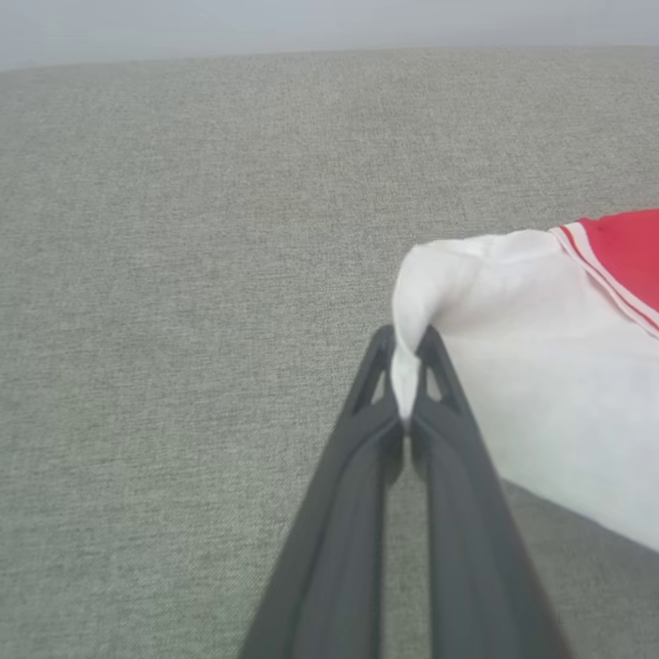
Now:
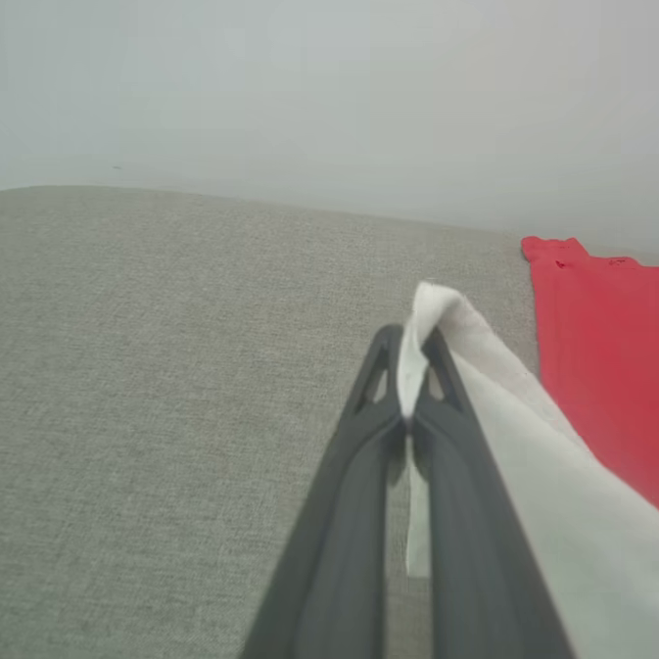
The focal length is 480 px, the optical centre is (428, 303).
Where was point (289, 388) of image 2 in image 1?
[176, 294]
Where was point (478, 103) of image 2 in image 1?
out of view
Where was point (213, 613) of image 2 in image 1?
[130, 558]
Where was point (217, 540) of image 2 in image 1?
[120, 482]
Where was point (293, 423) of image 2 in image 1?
[186, 335]
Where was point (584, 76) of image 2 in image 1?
out of view
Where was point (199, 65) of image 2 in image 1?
out of view
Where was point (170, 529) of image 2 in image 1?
[66, 481]
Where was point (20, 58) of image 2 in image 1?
out of view
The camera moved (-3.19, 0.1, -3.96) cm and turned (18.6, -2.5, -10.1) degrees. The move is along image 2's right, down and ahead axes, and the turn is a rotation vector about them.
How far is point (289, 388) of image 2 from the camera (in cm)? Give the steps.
Match in image 1: (176, 294)
Lens distortion: small
Without the rotation = (176, 294) rotated by (-18.6, 2.5, 10.1) degrees = (186, 408)
Shift in x = 186 - 289 = -103 px
Pixels from centre = 186 - 428 = -242 px
Depth = (focal length * move right - pixels from centre * move ahead) / shift = (480 * (-3.19) - (-242) * (-3.96)) / (-103) = (-1531.2 - 958.32) / (-103) = -2489.52 / (-103) = 24.2 cm
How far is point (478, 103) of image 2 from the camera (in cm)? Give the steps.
Match in image 1: out of view, so can't triangulate
Estimated depth: about 52.5 cm
